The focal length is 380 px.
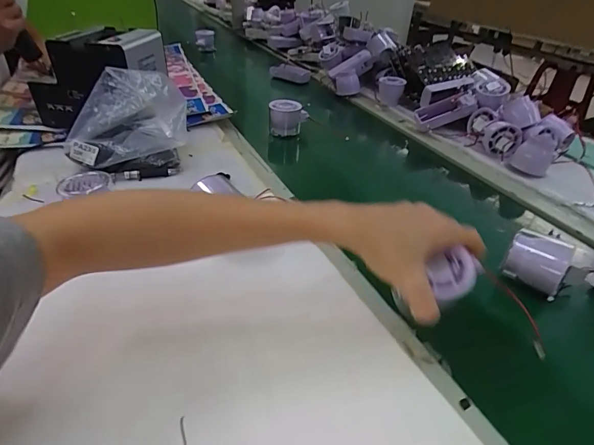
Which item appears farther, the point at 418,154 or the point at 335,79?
the point at 335,79

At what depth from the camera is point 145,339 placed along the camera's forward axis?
31.6 centimetres

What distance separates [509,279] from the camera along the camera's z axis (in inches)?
16.38

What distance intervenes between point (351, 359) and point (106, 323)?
208 mm

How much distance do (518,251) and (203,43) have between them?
1.187 metres

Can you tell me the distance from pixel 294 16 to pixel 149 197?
1.123 metres

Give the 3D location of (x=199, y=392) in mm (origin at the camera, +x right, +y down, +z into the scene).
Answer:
(-74, 128, 290)

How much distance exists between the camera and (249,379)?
0.979 feet

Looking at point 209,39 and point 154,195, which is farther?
point 209,39

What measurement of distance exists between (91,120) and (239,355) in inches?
15.99

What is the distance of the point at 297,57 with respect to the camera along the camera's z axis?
1.085 m

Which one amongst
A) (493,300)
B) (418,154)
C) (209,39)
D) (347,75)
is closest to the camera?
(493,300)

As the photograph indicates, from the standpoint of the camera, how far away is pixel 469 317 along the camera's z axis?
416 millimetres

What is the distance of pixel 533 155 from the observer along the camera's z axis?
0.591 meters

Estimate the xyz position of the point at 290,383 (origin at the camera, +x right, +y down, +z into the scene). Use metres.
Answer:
(-0.005, 0.125, 0.297)

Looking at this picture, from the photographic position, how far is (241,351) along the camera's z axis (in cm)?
31.3

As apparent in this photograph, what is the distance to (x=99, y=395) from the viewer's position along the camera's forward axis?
0.909 ft

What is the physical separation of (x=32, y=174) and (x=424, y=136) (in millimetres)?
654

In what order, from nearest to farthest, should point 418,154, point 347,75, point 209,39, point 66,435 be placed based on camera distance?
point 66,435 → point 418,154 → point 347,75 → point 209,39

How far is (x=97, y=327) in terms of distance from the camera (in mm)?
320

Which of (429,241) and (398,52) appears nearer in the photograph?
(429,241)

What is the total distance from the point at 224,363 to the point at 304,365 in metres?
0.064

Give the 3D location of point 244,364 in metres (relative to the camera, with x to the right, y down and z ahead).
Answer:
(-0.042, 0.114, 0.306)
